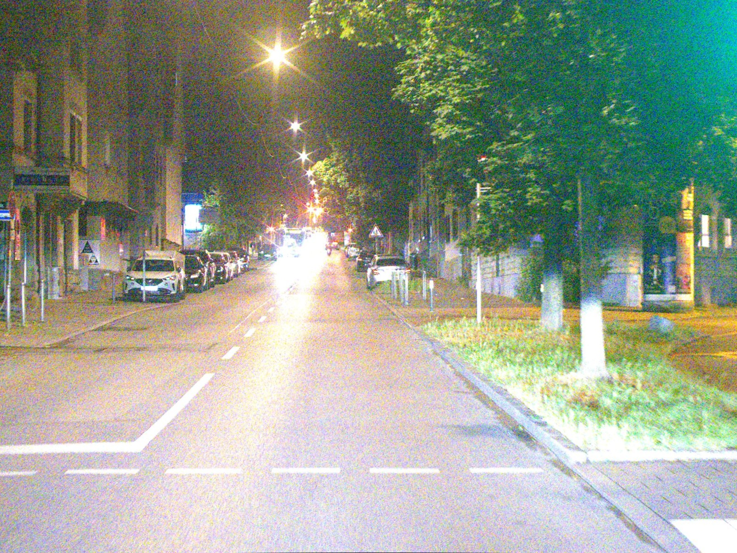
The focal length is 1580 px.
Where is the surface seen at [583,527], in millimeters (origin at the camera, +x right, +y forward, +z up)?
(1200, 8823, -1391)

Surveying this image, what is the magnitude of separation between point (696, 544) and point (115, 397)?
10.0 meters

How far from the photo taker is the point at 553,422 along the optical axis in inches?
516

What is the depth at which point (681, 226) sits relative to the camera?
43927mm

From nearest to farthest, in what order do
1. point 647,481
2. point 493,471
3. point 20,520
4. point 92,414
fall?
point 20,520, point 647,481, point 493,471, point 92,414

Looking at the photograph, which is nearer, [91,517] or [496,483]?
[91,517]

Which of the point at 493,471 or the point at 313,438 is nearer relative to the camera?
the point at 493,471

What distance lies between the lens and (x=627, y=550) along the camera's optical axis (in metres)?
8.07

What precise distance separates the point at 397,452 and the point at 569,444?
1325mm

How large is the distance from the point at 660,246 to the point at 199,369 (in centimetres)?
2594

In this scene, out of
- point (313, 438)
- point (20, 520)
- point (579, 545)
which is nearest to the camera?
point (579, 545)

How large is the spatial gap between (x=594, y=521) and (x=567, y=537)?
0.61 meters

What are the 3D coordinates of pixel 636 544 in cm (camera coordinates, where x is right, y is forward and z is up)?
(140, 827, -139)

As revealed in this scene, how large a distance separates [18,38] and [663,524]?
32.9m

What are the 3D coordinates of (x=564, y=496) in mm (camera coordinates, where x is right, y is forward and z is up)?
(1228, 9876, -1365)

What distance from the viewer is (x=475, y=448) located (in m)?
12.6

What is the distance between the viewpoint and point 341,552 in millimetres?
7984

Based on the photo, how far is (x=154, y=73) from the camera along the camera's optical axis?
75.7m

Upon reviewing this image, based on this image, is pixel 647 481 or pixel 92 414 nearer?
pixel 647 481

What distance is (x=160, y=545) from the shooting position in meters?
8.22

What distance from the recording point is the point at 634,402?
14411 millimetres

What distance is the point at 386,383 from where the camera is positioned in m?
18.8

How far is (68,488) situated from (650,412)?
17.4 ft
